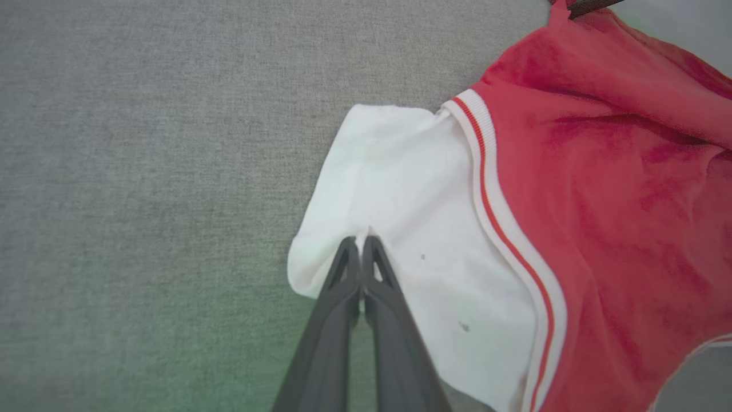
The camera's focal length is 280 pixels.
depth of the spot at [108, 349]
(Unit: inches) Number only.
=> 4
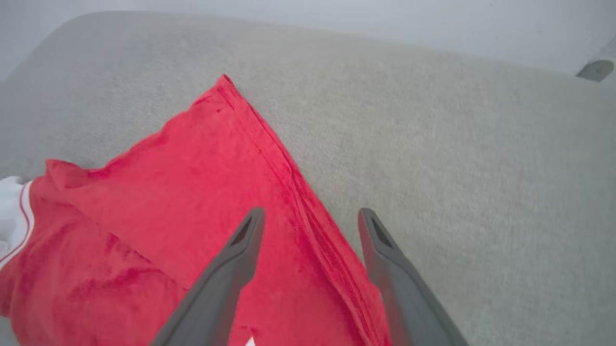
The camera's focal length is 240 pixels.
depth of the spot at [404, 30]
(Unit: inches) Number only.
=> 17
